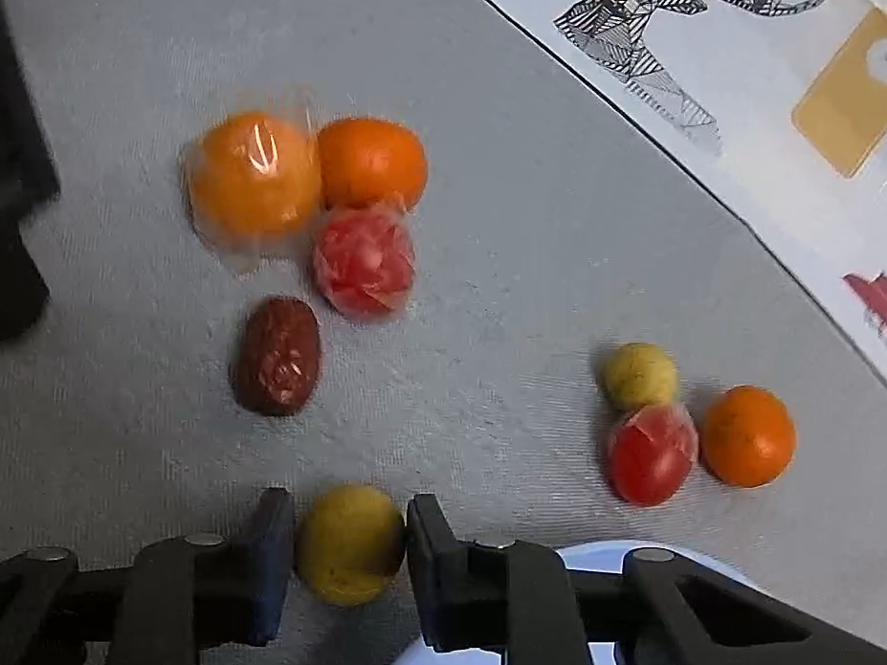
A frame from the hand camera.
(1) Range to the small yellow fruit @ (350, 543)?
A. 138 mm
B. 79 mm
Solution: A.
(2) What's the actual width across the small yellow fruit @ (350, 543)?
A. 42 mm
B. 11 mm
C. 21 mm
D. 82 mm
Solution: C.
